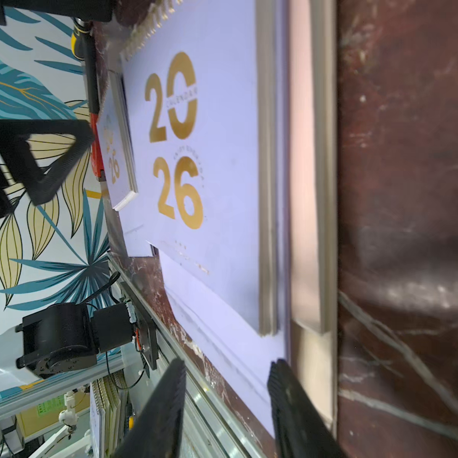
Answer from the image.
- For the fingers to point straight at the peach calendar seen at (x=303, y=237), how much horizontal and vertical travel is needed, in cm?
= right 2.7, up 4.3
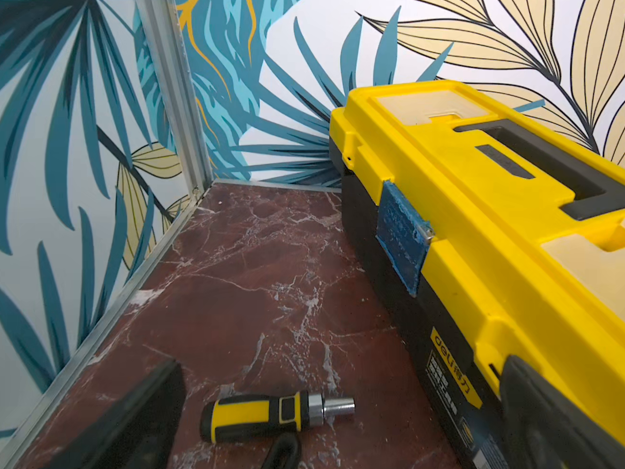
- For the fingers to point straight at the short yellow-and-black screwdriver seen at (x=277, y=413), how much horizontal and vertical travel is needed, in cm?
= left 4.7, down 16.5
